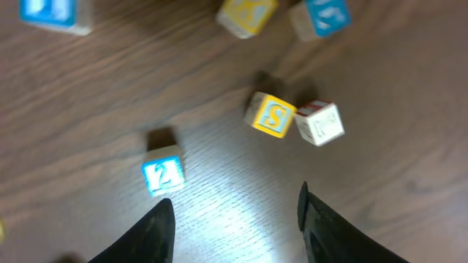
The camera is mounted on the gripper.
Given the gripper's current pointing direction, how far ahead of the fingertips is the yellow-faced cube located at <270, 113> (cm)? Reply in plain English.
I'd say 11.4 cm.
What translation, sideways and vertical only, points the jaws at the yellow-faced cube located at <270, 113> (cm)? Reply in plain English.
3.2 cm to the right and 0.2 cm up.
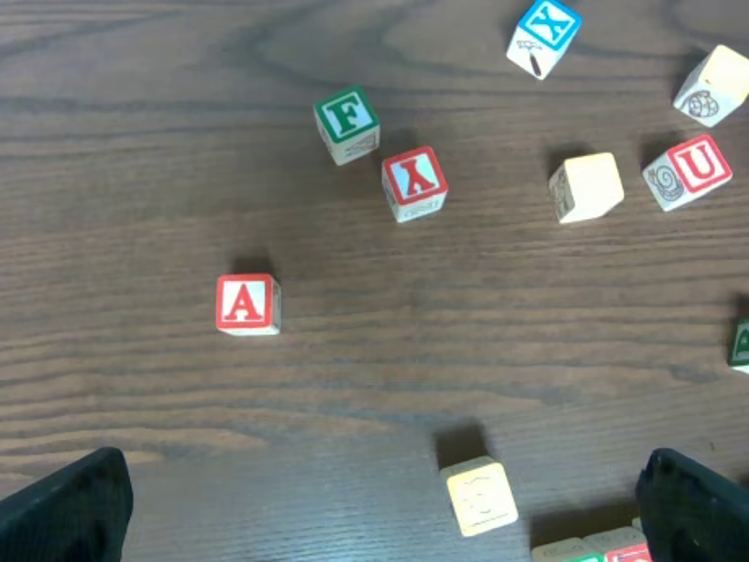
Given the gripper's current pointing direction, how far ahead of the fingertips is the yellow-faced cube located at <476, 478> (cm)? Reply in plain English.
I'd say 13.2 cm.
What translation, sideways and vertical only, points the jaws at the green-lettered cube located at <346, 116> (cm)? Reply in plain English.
2.0 cm to the left and 2.9 cm up.
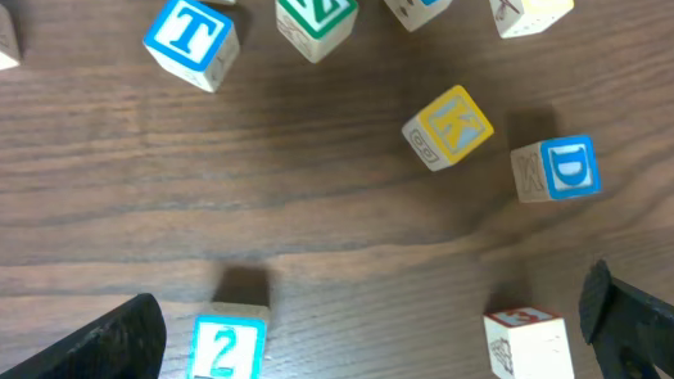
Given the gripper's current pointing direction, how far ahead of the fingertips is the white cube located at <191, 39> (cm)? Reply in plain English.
I'd say 12.3 cm.
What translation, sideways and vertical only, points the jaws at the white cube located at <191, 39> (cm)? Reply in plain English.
7.8 cm to the left and 4.8 cm up.
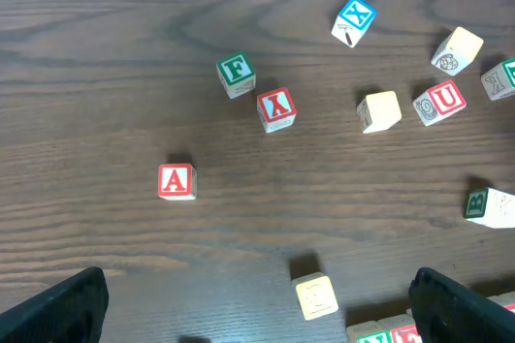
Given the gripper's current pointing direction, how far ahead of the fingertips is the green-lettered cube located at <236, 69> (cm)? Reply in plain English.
I'd say 25.5 cm.
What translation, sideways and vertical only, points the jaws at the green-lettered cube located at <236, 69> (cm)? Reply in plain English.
2.0 cm to the left and 2.9 cm up.
